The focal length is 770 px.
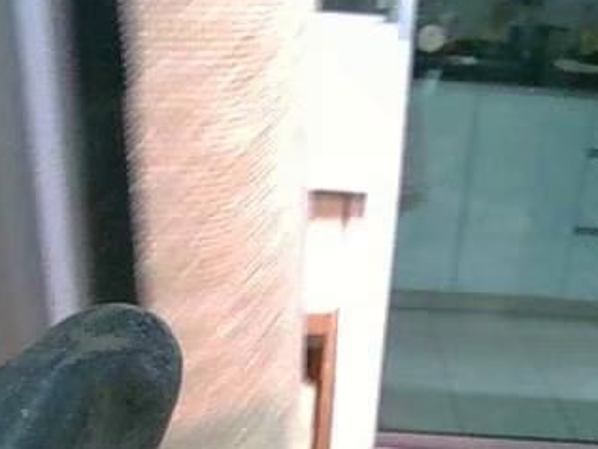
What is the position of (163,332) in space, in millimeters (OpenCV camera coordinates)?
(-17, 14, 99)

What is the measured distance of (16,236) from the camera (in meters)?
0.146

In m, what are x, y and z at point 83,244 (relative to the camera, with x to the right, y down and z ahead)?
(-0.040, 0.004, 0.147)

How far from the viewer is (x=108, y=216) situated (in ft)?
0.481

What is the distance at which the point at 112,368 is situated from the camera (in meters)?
0.081

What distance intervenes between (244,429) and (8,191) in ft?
0.279

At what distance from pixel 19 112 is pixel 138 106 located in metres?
0.020

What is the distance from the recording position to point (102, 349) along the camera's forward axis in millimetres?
82

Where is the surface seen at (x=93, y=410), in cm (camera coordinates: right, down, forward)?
(-2.0, 1.8, 7.5)

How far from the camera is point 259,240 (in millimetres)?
180

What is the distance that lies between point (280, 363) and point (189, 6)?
98 millimetres

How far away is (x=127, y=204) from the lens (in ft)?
0.483

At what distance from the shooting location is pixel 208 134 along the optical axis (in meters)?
0.157

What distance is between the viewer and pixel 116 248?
149 mm

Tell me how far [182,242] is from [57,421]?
0.088m

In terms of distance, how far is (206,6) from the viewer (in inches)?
5.90

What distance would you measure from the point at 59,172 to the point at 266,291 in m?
0.064
